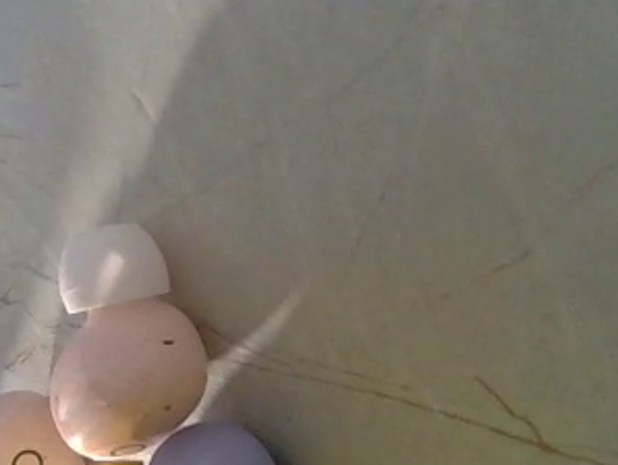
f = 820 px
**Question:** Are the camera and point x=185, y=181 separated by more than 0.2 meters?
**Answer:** no

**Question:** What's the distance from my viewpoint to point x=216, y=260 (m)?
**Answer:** 0.087 meters

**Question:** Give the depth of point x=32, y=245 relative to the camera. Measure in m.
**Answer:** 0.106 meters

